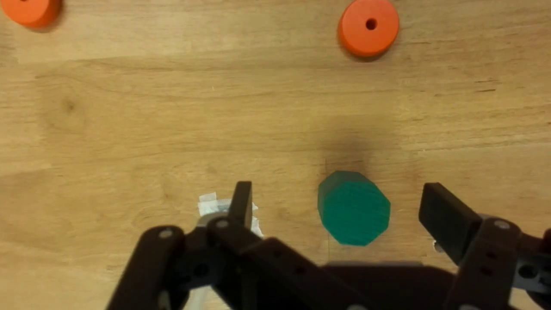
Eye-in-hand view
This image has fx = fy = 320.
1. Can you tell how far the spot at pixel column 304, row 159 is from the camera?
roughly 22.3 cm
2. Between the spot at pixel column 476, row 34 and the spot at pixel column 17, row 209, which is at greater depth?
the spot at pixel column 17, row 209
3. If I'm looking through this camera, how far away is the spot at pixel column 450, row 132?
roughly 21.5 cm
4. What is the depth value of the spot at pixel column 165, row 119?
roughly 22.4 cm
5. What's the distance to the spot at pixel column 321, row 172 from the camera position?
roughly 22.3 cm
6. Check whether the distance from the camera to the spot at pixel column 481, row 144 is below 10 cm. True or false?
false
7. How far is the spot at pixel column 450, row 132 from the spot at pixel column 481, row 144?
roughly 2.3 cm
